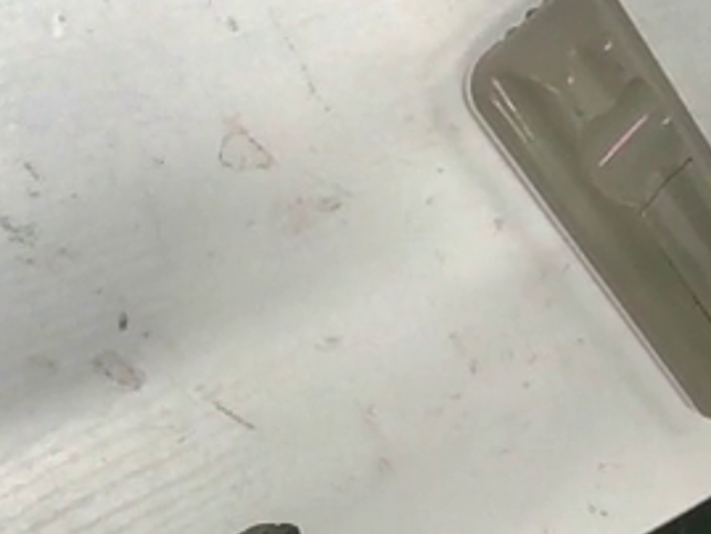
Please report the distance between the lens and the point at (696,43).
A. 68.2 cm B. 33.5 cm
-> B.
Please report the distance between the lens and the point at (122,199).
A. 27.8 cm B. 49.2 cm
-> A.
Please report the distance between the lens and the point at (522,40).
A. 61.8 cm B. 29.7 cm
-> B.
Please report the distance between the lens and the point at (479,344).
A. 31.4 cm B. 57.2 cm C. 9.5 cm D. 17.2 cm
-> A.
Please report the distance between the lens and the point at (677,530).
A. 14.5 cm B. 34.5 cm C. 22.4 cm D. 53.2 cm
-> B.
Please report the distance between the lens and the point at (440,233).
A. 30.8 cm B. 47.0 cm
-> A.
